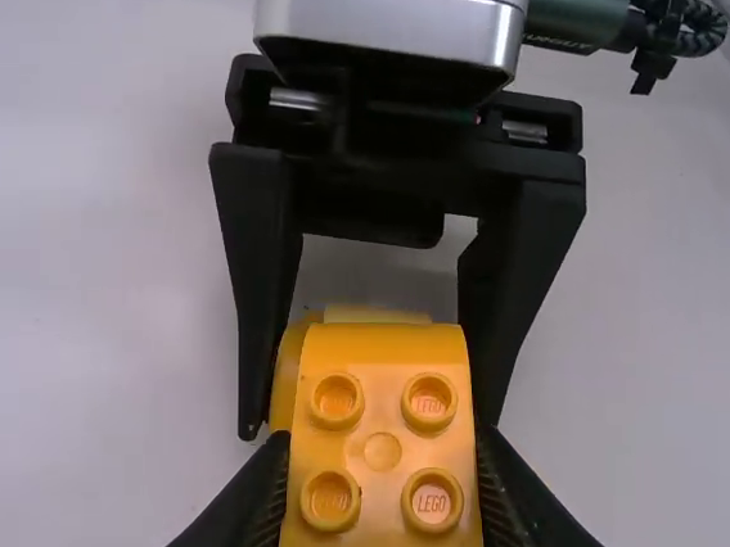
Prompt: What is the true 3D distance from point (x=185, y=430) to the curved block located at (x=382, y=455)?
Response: 9.7 cm.

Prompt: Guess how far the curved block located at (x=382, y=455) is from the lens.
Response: 8.6 cm.

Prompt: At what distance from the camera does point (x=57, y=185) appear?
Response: 22.4 cm.

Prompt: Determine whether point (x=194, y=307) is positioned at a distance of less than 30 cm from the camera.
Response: Yes.

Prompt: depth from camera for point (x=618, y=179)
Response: 26.0 cm.

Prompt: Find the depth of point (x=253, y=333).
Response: 13.3 cm.

